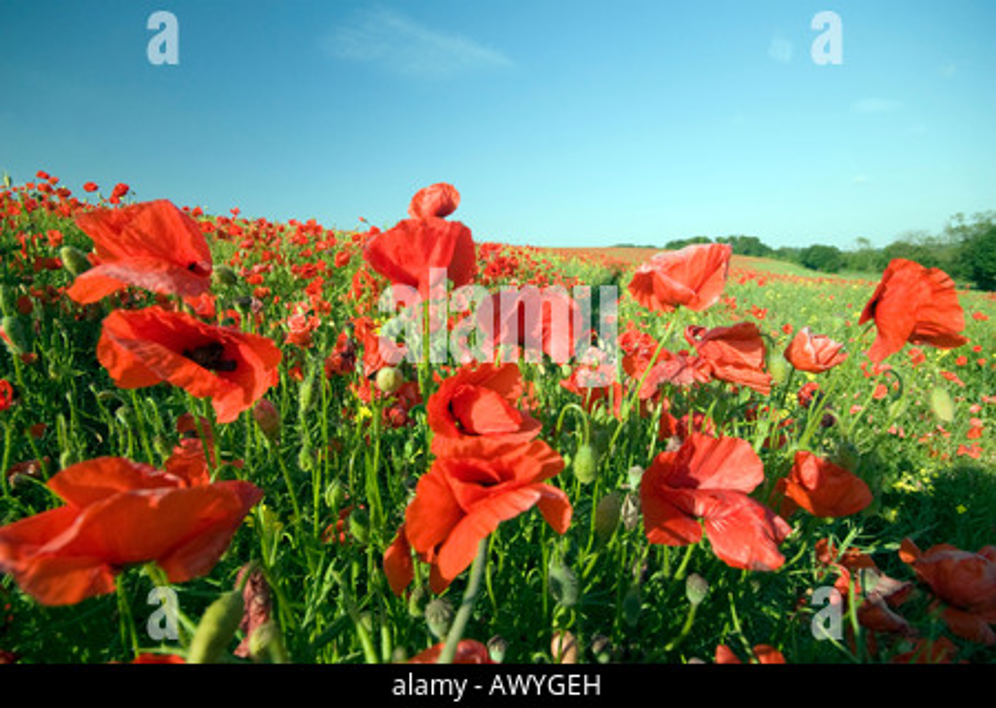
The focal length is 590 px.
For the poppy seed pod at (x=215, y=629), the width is 0.9 cm.
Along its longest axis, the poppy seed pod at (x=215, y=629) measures 2.3 cm.
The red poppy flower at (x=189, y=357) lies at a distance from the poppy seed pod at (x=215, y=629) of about 12.9 cm.
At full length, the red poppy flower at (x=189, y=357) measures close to 7.2 cm.
